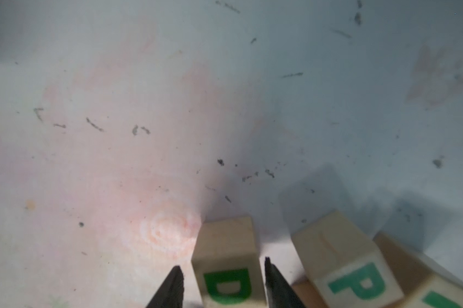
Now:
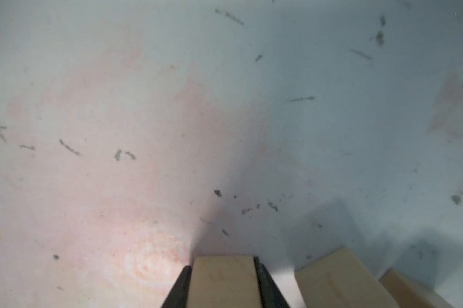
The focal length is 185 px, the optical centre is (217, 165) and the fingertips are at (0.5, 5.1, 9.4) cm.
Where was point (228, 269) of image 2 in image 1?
[229, 227]
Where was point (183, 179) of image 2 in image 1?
[190, 151]
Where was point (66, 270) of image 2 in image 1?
[90, 237]
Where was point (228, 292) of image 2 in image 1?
[230, 242]
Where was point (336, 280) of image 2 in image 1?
[327, 236]
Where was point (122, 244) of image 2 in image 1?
[138, 212]
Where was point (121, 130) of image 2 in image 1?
[138, 108]
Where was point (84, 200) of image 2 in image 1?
[106, 171]
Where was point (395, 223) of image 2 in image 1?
[381, 188]
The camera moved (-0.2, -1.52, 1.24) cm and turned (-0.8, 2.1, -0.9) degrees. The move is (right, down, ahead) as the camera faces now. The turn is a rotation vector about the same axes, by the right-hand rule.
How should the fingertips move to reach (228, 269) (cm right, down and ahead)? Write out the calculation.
In image 1: (229, 227)
Lens distortion: small
With the camera's turn undone = (229, 227) rotated by (0.8, -2.1, 0.9) degrees = (221, 224)
Shift in y = 224 - 269 = -45 px
Pixels from centre = 224 - 165 = 59 px
Depth = (focal length * move down - pixels from centre * move ahead) / shift = (185 * (-1.52) - 59 * 1.24) / (-45) = (-281.2 - 73.16) / (-45) = -354.36 / (-45) = 7.9 cm
Right of the camera ~ 0.5 cm
Down from the camera ~ 4.1 cm
From the fingertips = (right, down, depth) - fingertips = (0.5, 4.1, 7.9) - (0.5, 5.1, 9.4) = (0.0, -1.0, -1.5) cm
Between the fingers? maybe
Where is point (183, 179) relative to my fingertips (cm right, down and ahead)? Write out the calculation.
In image 1: (190, 151)
Lens distortion: small
With the camera's turn undone = (190, 151) rotated by (0.8, -2.1, 0.9) degrees = (183, 148)
Shift in y = 148 - 179 = -31 px
Pixels from centre = 148 - 165 = -17 px
Depth = (focal length * move down - pixels from centre * move ahead) / shift = (185 * (-1.52) - (-17) * 1.24) / (-31) = (-281.2 - (-21.08)) / (-31) = -260.12 / (-31) = 8.4 cm
Right of the camera = (x - centre x) * depth / focal length = (183 - 217) * 8.4 / 185 = -1.5 cm
Down from the camera = (y - centre y) * depth / focal length = (179 - 165) * 8.4 / 185 = 0.6 cm
From the fingertips = (right, down, depth) - fingertips = (-1.5, 0.6, 8.4) - (0.5, 5.1, 9.4) = (-2.0, -4.5, -1.0) cm
Between the fingers? no
